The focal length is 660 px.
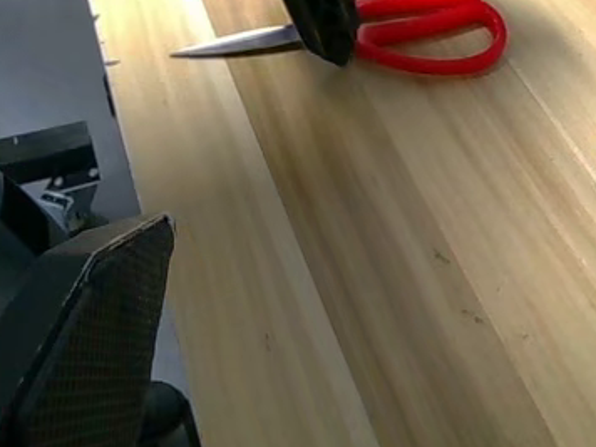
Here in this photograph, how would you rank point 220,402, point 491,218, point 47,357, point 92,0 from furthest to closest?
point 92,0 > point 491,218 > point 220,402 > point 47,357

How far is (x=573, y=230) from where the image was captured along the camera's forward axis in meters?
0.27

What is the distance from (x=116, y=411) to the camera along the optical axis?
0.08m

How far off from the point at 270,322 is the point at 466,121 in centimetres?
13.5

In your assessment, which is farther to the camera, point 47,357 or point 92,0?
point 92,0

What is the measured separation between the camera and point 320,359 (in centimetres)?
23.1

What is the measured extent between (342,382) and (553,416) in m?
0.07

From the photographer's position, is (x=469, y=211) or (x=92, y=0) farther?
(x=92, y=0)

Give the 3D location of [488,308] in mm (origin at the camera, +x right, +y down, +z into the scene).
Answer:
(72, 32, 245)

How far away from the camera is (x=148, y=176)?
0.891 feet

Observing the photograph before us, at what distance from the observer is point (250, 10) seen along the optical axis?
0.33 meters

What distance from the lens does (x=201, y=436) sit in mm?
216

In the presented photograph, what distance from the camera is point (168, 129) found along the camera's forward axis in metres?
0.29

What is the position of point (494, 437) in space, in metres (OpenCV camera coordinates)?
(0.066, 0.071, 0.219)

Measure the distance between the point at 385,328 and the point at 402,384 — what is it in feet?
0.07

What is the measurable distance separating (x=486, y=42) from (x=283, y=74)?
109 mm

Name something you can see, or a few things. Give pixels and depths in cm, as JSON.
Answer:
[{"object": "scissors", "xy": [427, 14], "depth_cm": 33.1}]

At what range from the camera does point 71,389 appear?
0.07 m
